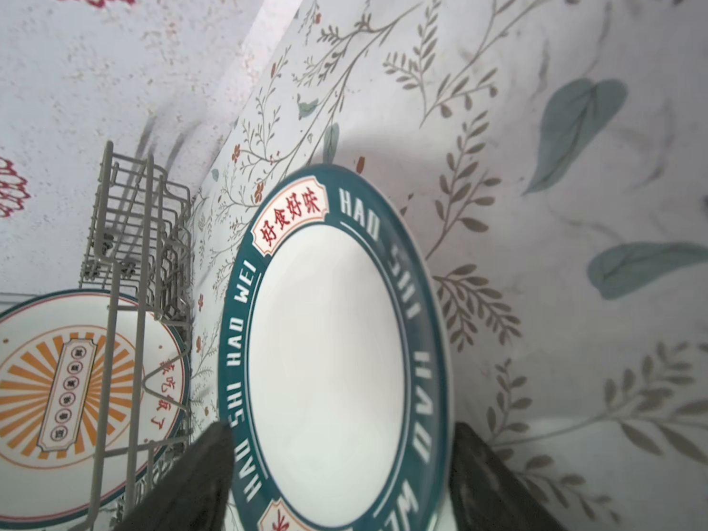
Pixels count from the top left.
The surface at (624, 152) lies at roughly 8 cm from the camera.
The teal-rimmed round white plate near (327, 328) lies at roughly 16 cm from the camera.
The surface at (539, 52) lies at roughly 10 cm from the camera.
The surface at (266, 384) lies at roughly 19 cm from the camera.
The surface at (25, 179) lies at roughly 38 cm from the camera.
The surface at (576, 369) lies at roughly 9 cm from the camera.
